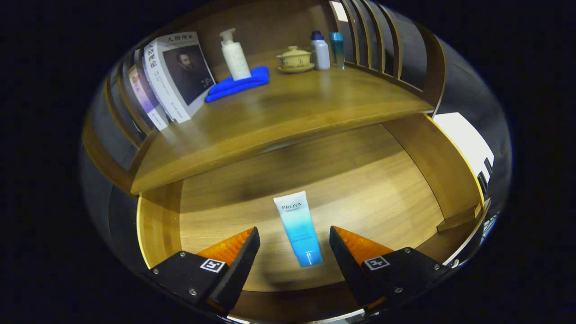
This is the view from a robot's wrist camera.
What's the camera's distance to the countertop at (288, 117) (centimeters)? Roughly 14.9 centimeters.
Is it the case that the wooden drawer at (387, 188) is closer to the camera than the spot at pixel (277, 118)? no
Tell me how far into the scene the saucer at (296, 69) sits, measured from the camera. Give it in centimeters. 24.5 centimeters, roughly.
